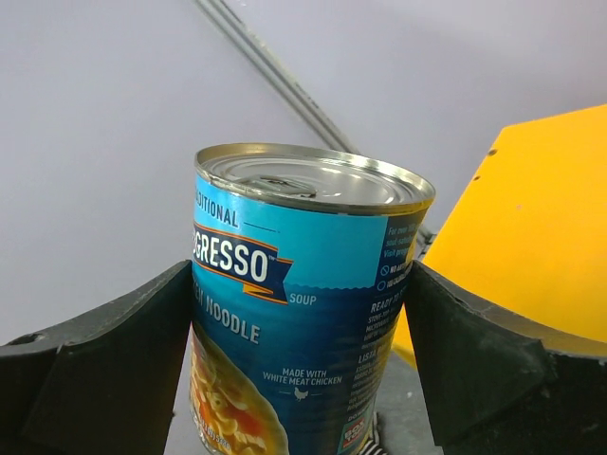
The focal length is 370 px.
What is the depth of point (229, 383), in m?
0.121
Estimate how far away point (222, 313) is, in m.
0.111
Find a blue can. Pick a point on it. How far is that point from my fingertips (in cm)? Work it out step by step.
Where the fingertips would meet: pixel (298, 270), depth ≈ 14.9 cm
Blue can: pixel (303, 314), depth ≈ 10.4 cm
Forward = object depth - fingertip depth = 10.4 - 14.9 = -4.5 cm
Right of the fingertips ≈ 0.2 cm
Down from the fingertips ≈ 0.7 cm
Distance = sqrt(forward^2 + right^2 + down^2) = sqrt((-4.5)^2 + 0.2^2 + 0.7^2) = 4.6 cm
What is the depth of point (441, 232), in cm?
32.2
